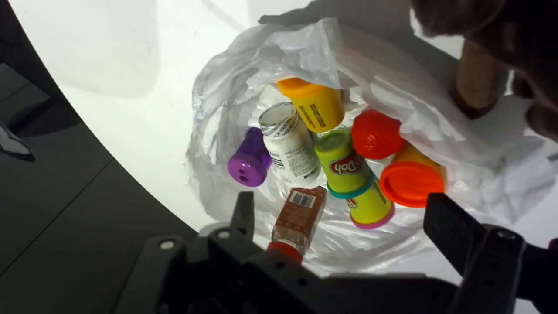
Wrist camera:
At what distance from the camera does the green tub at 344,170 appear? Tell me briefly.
The depth of the green tub at 344,170 is 11.8in.
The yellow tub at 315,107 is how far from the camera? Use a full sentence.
From the viewpoint of this photo, the yellow tub at 315,107 is 10.1in away.
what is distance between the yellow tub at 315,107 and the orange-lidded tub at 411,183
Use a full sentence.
A string stretched from the yellow tub at 315,107 to the orange-lidded tub at 411,183 would measure 4.0in.
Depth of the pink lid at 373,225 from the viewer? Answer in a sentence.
The distance from the camera to the pink lid at 373,225 comes out to 13.4in.
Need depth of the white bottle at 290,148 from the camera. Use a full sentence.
The picture puts the white bottle at 290,148 at a depth of 12.2in.
